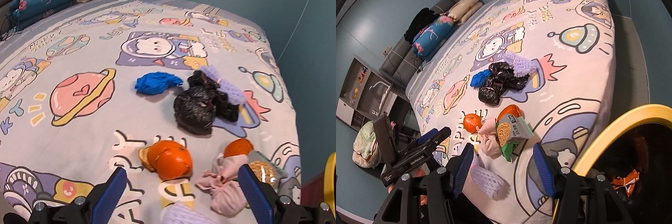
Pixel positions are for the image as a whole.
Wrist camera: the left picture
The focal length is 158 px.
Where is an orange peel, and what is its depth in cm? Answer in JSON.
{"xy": [172, 162], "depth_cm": 18.5}
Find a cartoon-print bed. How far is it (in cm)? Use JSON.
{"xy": [54, 131], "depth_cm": 20.3}
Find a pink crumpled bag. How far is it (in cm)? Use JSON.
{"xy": [223, 190], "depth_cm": 17.8}
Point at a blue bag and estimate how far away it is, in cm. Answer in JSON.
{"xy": [154, 82], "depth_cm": 27.3}
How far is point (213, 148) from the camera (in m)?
0.247
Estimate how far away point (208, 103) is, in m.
0.259
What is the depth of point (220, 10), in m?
1.137
